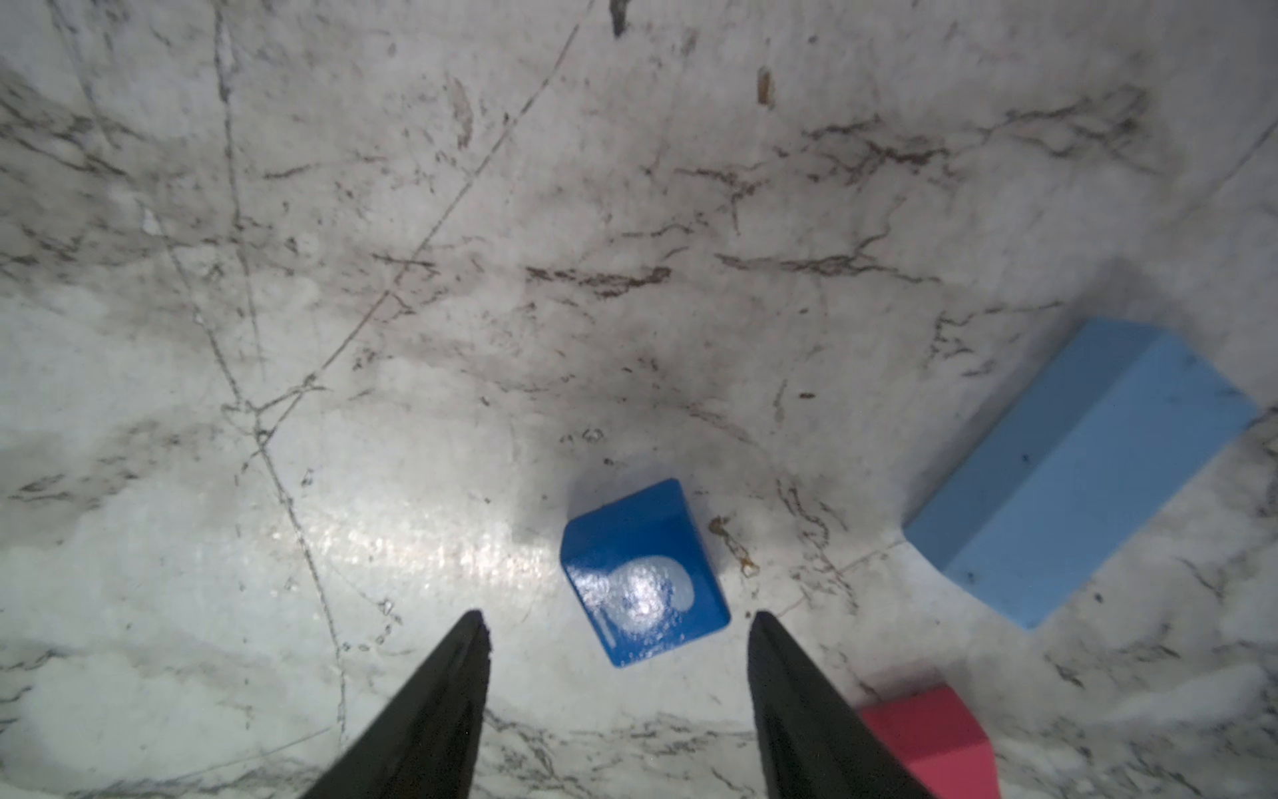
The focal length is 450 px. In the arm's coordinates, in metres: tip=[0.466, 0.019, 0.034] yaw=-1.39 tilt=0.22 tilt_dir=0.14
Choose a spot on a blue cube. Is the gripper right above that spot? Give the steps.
Blue cube: pixel (632, 553)
Going straight down, the gripper lands at: (616, 622)
Offset right in the picture ≈ 0.004 m
Offset up in the picture ≈ 0.016 m
Picture right, in the arm's axes = (cos(yaw), sin(yaw)) = (cos(-1.39), sin(-1.39)) = (0.180, -0.984)
Picture up, in the arm's axes = (-sin(yaw), cos(yaw)) = (0.984, 0.180)
Move = offset right × picture right + offset up × picture up = 0.004 × (0.180, -0.984) + 0.016 × (0.984, 0.180) = (0.016, -0.001) m
New position = tip + move = (0.466, 0.019) + (0.016, -0.001) = (0.482, 0.018) m
Distance to move = √(0.016² + (-0.001)²) = 0.016 m
Lined up (within 0.02 m)? 0.016 < 0.02, so yes
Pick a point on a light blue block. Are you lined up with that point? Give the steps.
Light blue block: pixel (1129, 411)
Going straight down, the gripper lands at: (616, 622)
Offset right in the picture ≈ 0.101 m
Offset up in the picture ≈ 0.046 m
Picture right, in the arm's axes = (cos(yaw), sin(yaw)) = (cos(-1.39), sin(-1.39)) = (0.180, -0.984)
Picture up, in the arm's axes = (-sin(yaw), cos(yaw)) = (0.984, 0.180)
Move = offset right × picture right + offset up × picture up = 0.101 × (0.180, -0.984) + 0.046 × (0.984, 0.180) = (0.063, -0.091) m
New position = tip + move = (0.466, 0.019) + (0.063, -0.091) = (0.529, -0.072) m
Distance to move = √(0.063² + (-0.091)²) = 0.111 m
Lined up (within 0.02 m)? 0.111 ≥ 0.02, so no
